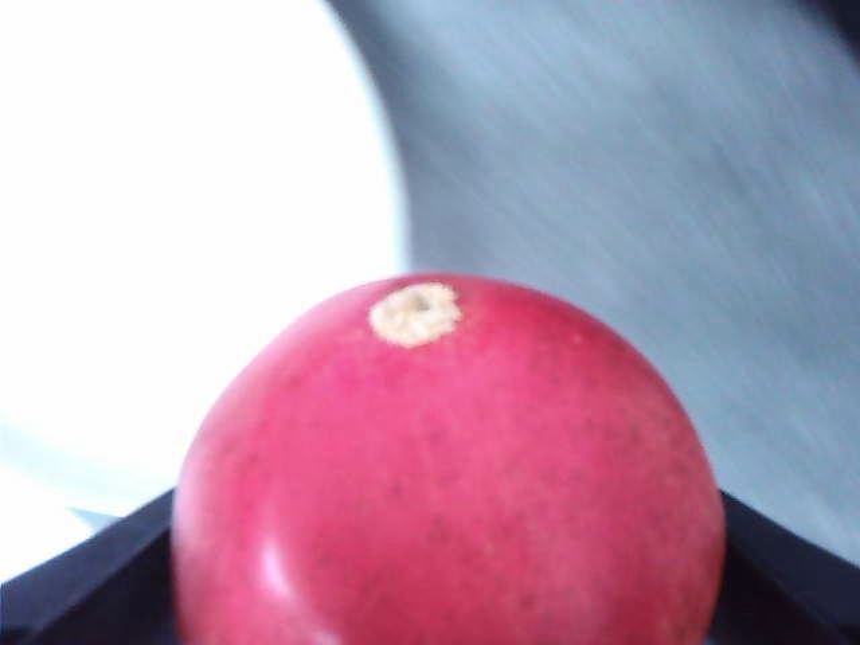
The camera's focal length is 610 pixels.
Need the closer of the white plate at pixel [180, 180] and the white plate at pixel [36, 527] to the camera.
The nearer to the camera, of the white plate at pixel [180, 180] and the white plate at pixel [36, 527], is the white plate at pixel [180, 180].
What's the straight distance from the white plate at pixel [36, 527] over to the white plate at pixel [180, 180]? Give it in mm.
Measured in 3D, the distance from the white plate at pixel [36, 527] to the white plate at pixel [180, 180] is 163 millimetres.
